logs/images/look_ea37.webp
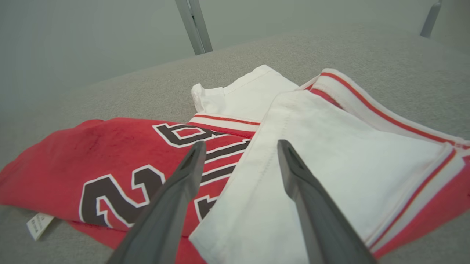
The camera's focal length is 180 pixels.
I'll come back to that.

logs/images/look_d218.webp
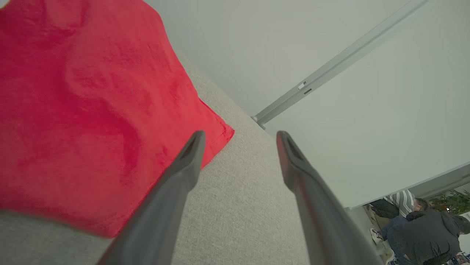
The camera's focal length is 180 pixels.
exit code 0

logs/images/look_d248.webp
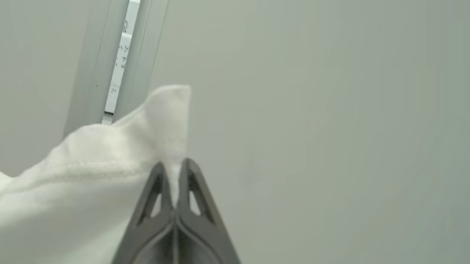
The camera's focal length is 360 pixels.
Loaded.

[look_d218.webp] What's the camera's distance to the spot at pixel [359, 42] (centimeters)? That's 61.7 cm.
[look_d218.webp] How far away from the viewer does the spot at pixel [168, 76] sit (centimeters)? 24.9 cm or so.
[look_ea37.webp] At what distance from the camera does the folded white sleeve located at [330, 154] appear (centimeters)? Somewhere near 12.3 cm.
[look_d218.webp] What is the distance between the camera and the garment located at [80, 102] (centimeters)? 15.0 cm from the camera.
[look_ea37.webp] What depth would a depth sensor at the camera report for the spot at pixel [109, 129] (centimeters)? It's roughly 15.4 cm from the lens.
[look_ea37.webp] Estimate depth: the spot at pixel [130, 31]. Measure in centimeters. 64.0 cm.
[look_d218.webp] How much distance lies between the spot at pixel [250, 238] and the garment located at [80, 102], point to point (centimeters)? 23.4 cm or so.
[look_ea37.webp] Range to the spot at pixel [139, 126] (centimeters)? Approximately 15.1 cm.
